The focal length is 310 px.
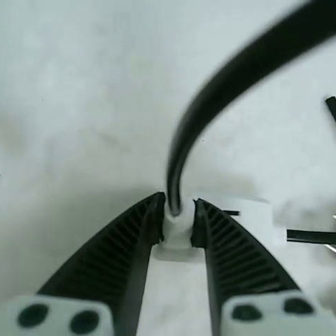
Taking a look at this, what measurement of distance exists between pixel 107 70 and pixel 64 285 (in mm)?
95

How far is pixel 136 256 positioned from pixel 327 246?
0.09m

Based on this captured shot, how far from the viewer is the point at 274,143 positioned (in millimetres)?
140

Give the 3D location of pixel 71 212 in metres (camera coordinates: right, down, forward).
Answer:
(-0.039, 0.018, 0.134)

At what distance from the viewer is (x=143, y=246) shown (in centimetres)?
10.6

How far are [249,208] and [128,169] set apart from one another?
54 millimetres

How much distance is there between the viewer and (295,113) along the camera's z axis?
142mm

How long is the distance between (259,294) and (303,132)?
87 millimetres

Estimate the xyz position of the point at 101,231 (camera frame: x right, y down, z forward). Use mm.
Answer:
(-22, 21, 108)

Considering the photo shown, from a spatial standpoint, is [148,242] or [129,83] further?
[129,83]

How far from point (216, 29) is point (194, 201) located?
83 millimetres

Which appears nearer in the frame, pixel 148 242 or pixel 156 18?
pixel 148 242

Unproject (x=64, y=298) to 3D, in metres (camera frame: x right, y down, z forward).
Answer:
(-0.025, 0.032, 0.080)

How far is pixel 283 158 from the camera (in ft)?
0.45

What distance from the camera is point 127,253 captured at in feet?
0.32

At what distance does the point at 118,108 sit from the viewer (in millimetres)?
142

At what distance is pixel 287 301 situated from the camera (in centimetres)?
7.5

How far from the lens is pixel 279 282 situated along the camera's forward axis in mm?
83

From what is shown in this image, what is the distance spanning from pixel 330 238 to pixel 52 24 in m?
0.15

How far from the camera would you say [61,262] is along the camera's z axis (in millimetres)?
130
